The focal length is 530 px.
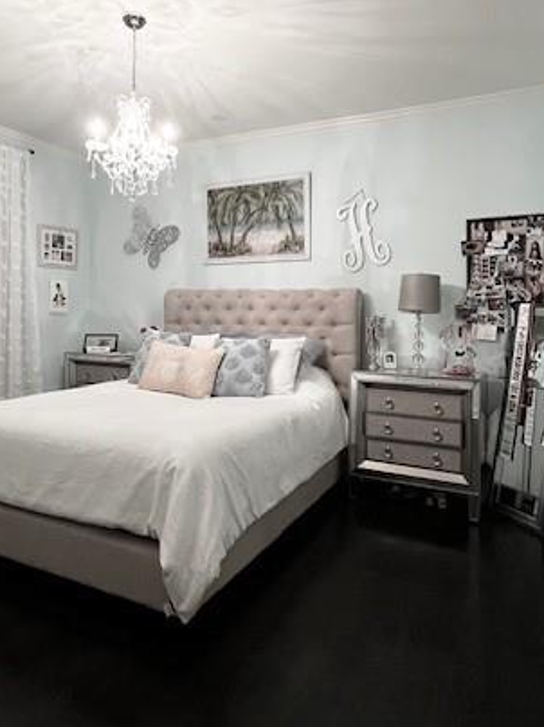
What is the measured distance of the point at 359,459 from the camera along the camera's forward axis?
3649 mm

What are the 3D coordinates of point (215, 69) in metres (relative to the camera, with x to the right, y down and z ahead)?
(-0.35, -1.82, 3.12)

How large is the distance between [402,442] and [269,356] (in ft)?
3.33

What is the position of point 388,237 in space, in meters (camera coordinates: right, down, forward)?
(0.87, -0.96, 3.98)

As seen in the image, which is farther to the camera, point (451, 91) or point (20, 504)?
point (451, 91)

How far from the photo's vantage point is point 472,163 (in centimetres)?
370

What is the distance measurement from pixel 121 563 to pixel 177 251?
124 inches

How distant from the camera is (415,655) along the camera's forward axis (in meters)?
2.10

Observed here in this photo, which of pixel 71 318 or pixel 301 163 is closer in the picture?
pixel 301 163

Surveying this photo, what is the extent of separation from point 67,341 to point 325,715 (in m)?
3.98

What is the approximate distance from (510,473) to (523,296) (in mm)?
1143

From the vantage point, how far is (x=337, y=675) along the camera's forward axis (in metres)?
1.99

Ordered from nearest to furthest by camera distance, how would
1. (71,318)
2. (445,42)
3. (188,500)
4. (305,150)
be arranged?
(188,500), (445,42), (305,150), (71,318)

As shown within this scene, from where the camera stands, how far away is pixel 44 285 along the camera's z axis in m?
4.66

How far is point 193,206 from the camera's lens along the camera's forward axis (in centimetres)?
460

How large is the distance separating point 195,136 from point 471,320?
2.67 meters

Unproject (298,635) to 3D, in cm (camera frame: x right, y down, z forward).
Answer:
(10, 104, 220)

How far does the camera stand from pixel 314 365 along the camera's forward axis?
13.2 ft

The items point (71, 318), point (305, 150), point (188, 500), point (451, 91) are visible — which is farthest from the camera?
point (71, 318)

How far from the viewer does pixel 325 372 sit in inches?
156

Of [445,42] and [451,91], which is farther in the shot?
[451,91]

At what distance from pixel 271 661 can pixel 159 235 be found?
12.0 feet

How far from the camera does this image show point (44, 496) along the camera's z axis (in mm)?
2312
